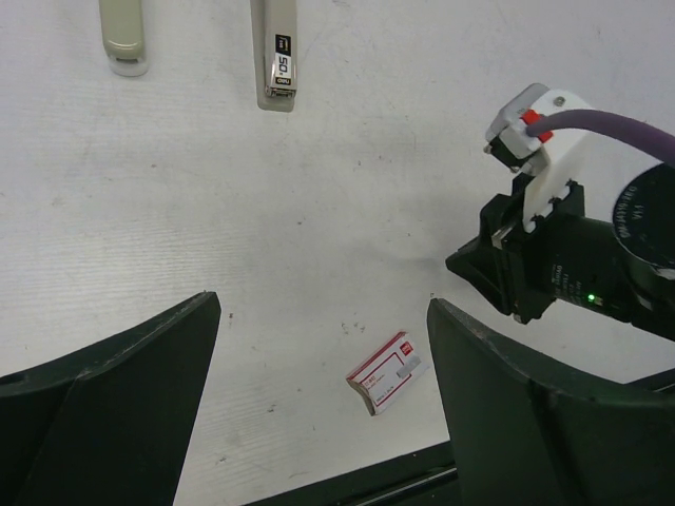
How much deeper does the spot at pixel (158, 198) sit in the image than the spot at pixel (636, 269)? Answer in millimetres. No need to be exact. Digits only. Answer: 119
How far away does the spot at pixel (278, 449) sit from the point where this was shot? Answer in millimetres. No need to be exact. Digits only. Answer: 325
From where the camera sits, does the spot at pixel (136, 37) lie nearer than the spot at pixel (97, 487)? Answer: No.
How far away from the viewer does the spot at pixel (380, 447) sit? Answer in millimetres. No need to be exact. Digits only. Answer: 354
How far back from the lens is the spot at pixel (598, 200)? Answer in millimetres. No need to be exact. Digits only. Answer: 500
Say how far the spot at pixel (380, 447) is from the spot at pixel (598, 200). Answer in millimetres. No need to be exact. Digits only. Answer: 393
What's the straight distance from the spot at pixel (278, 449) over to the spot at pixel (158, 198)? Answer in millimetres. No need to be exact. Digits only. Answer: 218
